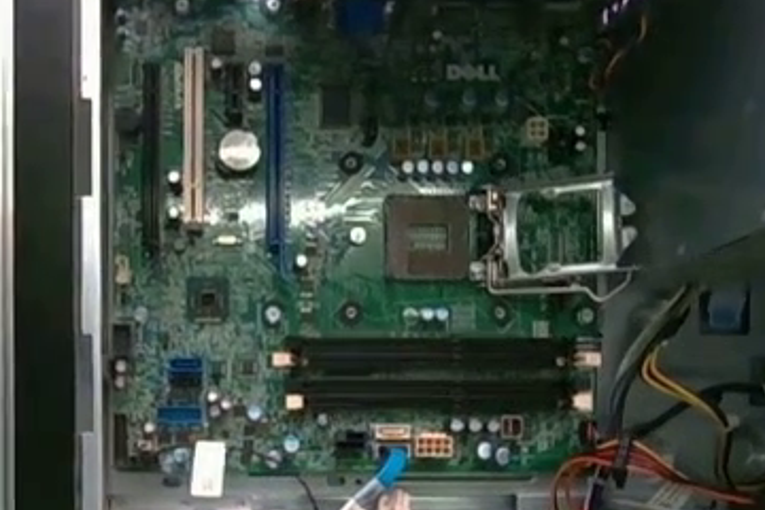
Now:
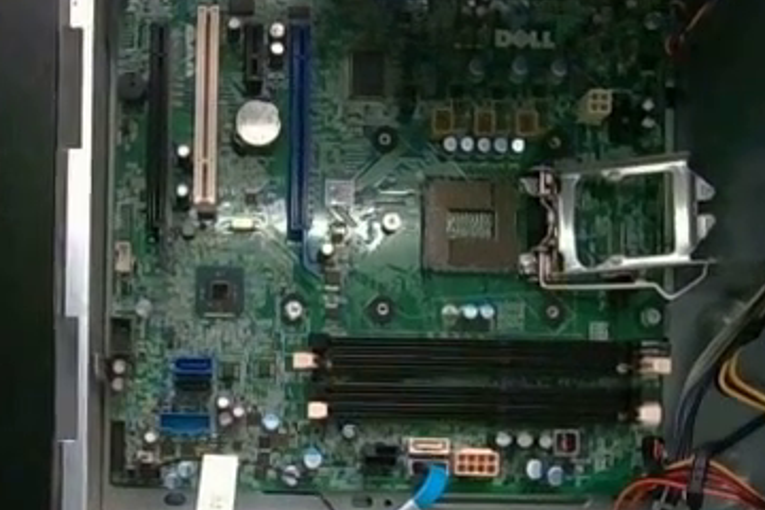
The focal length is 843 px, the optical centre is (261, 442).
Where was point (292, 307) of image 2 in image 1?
[271, 312]
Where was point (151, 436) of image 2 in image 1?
[150, 427]
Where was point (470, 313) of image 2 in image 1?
[428, 315]
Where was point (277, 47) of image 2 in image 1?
[255, 83]
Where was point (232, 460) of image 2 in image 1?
[221, 446]
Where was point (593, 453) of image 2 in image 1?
[537, 436]
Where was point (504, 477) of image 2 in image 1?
[459, 457]
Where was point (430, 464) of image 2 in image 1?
[392, 447]
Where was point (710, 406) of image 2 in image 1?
[637, 394]
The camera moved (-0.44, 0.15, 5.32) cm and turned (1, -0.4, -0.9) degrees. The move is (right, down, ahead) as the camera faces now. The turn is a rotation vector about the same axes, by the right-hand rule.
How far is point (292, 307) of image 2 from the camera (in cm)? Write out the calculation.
Same point in image 1: (271, 312)
Lens distortion: small
Without the rotation = (271, 312) rotated by (-1, 0.4, 0.9) degrees = (279, 327)
Disparity in y = 327 - 307 = 20 px
Pixels from centre = 327 - 442 = -115 px
Depth = (focal length * move down - pixels from centre * move ahead) / disparity = (843 * 0.15 - (-115) * 5.32) / 20 = (126.45 - (-611.8)) / 20 = 738.25 / 20 = 36.9 cm
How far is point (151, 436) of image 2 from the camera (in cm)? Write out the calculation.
Same point in image 1: (150, 427)
Lens distortion: small
Without the rotation = (150, 427) rotated by (-1, 0.4, 0.9) degrees = (156, 440)
Disparity in x = 156 - 151 = 5 px, too small to triangulate
Estimated depth ~ 35.8 cm
